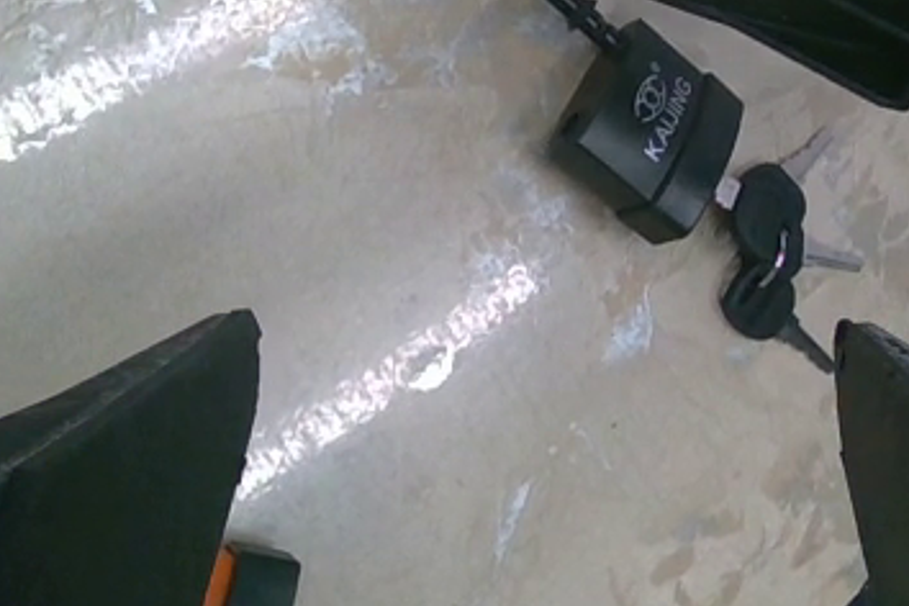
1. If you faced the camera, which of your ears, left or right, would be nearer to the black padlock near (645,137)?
left
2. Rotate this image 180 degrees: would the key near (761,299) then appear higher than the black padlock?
yes
